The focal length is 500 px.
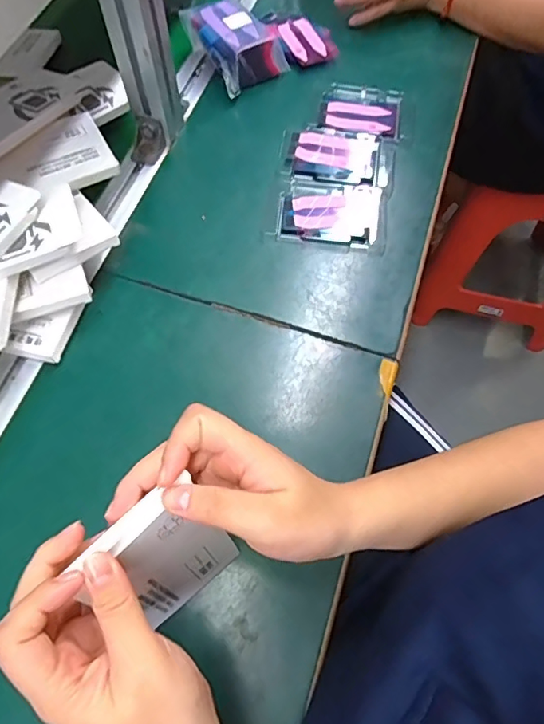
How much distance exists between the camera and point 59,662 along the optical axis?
9.19 inches

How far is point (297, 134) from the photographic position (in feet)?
1.87

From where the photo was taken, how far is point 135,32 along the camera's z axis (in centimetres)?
45.7

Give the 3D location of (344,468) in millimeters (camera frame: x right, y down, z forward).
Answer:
(60, 88, 414)

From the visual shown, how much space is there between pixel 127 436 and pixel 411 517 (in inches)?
9.61

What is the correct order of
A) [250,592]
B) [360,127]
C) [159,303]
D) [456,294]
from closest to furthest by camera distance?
[250,592] < [159,303] < [360,127] < [456,294]

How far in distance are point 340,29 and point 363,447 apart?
0.56 m

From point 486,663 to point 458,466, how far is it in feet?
0.46

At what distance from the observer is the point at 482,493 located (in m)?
0.33

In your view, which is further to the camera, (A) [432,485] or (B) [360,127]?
(B) [360,127]

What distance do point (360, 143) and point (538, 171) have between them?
44.3 cm

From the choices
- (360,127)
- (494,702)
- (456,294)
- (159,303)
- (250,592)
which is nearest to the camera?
(494,702)

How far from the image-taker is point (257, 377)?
0.45 metres

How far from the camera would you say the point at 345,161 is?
55.2 cm

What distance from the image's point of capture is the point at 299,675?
0.35 metres

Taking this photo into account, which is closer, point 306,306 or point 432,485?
point 432,485

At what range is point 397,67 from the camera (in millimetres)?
636

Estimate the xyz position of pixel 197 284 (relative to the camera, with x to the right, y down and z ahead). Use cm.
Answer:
(-7.2, -7.5, 48.9)

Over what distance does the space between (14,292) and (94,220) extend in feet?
0.33

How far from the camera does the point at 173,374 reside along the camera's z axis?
44.7 cm

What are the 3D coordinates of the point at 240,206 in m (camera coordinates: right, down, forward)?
(-0.033, -0.161, 0.527)

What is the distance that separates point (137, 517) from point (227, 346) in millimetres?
216
